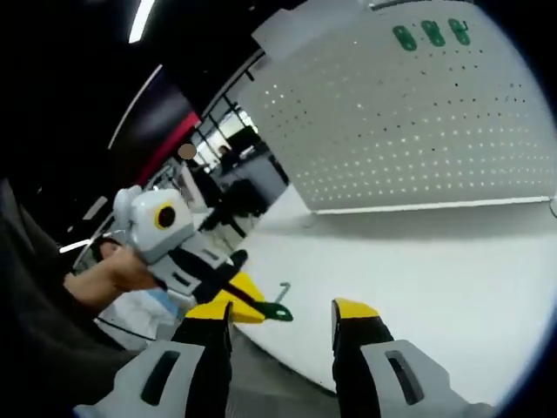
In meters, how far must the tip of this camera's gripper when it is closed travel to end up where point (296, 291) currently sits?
0.236

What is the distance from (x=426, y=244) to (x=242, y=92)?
0.479 meters

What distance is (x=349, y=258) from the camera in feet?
1.091

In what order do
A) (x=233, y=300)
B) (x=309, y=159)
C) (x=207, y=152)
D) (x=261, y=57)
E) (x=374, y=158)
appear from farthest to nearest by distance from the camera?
(x=207, y=152)
(x=261, y=57)
(x=309, y=159)
(x=374, y=158)
(x=233, y=300)

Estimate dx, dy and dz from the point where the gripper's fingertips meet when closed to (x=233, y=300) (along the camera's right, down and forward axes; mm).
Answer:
(-53, 19, 18)

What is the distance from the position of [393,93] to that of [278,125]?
0.245 meters

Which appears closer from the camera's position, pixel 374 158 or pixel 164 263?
pixel 164 263

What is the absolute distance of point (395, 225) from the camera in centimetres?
32.0

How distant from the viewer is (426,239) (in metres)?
0.250

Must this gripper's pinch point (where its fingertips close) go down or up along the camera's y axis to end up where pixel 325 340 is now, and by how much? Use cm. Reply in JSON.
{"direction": "down", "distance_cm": 13.6}

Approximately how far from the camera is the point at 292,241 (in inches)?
18.81

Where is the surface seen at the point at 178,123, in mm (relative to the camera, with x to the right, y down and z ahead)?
(-390, -350, 557)

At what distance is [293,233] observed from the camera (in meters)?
0.503

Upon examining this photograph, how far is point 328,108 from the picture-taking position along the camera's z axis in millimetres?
282

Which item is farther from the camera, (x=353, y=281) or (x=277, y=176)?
(x=277, y=176)

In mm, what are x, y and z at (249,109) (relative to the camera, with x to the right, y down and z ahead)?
(-74, -244, 369)

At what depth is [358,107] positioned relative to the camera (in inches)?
9.88

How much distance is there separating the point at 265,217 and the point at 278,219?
0.081 metres

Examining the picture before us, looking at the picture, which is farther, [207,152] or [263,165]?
[207,152]

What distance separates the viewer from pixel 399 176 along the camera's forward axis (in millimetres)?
295

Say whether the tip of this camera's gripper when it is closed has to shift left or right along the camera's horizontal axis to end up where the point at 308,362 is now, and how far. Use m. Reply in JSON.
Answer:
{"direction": "right", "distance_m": 0.029}

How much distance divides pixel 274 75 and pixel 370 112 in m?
0.190

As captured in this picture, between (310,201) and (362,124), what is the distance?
0.857 ft

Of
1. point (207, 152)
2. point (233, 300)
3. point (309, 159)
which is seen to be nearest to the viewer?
point (233, 300)

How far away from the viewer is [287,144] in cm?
39.3

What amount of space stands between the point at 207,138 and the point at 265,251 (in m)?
5.306

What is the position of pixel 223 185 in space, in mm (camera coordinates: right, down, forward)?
(-1086, -564, 3281)
